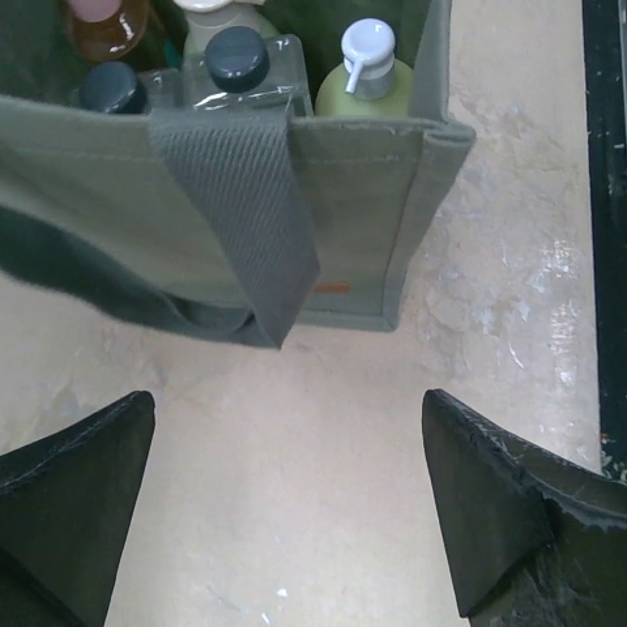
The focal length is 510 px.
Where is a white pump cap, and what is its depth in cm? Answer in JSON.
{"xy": [367, 45], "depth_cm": 28.8}
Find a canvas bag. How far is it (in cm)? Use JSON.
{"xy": [234, 227], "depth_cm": 16.9}
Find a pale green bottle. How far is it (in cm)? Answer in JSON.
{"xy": [370, 85], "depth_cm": 30.4}
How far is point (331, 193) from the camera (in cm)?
18.6
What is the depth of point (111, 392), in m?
0.434
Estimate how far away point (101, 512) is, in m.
0.110
